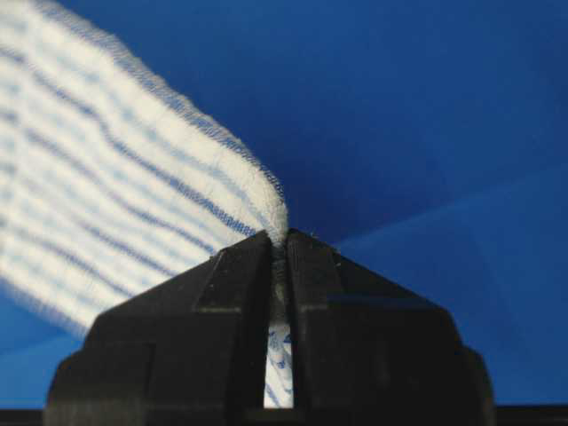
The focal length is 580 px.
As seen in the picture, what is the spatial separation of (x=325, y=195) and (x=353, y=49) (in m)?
0.08

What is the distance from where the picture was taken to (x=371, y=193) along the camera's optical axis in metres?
0.28

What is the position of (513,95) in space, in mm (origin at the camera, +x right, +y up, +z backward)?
(120, 65, -297)

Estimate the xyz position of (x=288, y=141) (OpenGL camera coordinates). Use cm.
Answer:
(0.4, 4.0, -29.1)

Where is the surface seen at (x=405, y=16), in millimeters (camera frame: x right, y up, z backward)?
(68, 111, -312)

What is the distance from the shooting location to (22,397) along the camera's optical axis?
0.836ft

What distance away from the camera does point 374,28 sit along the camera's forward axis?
0.31 meters

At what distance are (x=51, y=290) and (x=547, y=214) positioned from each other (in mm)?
236

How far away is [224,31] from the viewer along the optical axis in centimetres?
31.1

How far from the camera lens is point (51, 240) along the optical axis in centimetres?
25.9

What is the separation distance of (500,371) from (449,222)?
0.235 feet

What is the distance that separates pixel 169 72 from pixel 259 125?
58 mm

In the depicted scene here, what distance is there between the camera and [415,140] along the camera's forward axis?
0.29 metres

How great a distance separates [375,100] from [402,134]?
0.075 feet

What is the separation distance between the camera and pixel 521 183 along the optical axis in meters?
0.28

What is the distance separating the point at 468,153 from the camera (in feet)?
0.94

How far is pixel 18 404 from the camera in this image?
10.01 inches

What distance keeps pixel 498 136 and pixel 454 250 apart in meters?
0.07
